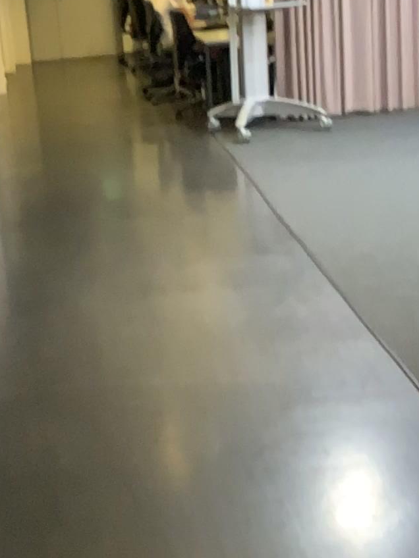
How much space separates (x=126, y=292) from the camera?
4.98 metres

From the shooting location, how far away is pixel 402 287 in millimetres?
4800

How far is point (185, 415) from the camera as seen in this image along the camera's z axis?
367cm

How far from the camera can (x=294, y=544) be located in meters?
2.86

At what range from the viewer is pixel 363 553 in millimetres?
2802

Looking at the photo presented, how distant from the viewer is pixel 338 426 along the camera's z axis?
3528 millimetres

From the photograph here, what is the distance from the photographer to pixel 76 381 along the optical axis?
13.1ft

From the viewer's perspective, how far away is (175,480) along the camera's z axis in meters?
3.23
